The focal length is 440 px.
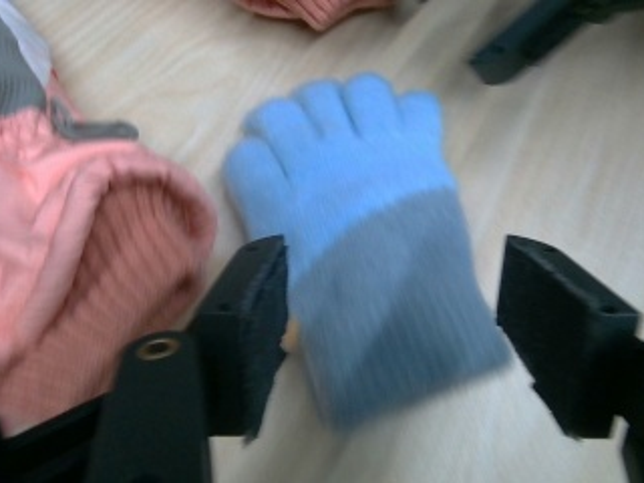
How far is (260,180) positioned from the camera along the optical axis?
0.509 feet

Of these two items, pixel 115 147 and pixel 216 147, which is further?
pixel 216 147

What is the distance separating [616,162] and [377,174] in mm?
125

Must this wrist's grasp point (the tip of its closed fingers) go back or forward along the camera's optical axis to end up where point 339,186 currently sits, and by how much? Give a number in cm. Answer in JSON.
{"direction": "forward", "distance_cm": 3.7}

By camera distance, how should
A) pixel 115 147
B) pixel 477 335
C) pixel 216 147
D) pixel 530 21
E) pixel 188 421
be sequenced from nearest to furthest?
pixel 188 421 < pixel 477 335 < pixel 115 147 < pixel 530 21 < pixel 216 147

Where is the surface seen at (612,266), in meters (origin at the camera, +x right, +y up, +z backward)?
(0.120, -0.010, -0.170)

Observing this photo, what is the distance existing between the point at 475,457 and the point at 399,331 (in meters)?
0.06

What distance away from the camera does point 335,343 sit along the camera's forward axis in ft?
0.42

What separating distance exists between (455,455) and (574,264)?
89 mm

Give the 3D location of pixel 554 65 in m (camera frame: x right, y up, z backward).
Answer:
(0.119, 0.090, -0.213)

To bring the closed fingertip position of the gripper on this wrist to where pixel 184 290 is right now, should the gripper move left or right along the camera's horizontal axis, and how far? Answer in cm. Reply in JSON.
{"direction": "left", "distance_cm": 5.9}

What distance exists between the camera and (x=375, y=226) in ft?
0.46

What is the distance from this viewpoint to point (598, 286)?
2.86 inches

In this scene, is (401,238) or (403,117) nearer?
(401,238)

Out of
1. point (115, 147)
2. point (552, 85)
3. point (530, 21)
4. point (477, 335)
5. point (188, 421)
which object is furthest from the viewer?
point (552, 85)

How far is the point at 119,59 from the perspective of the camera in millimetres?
199

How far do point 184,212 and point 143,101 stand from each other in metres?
0.08

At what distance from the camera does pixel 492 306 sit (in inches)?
6.35

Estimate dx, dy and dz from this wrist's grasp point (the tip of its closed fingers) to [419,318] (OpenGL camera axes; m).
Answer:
(0.010, -0.015, -0.015)

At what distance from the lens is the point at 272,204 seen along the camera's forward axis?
15.0 centimetres

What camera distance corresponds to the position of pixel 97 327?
11.0cm

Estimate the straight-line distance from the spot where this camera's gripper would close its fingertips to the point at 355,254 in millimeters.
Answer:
26

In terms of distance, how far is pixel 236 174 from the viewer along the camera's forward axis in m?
0.16

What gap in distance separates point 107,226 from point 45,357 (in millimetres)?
35

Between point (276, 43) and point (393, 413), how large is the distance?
170mm

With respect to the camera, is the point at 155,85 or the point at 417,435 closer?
the point at 417,435

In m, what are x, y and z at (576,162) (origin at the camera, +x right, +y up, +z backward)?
(0.116, 0.036, -0.190)
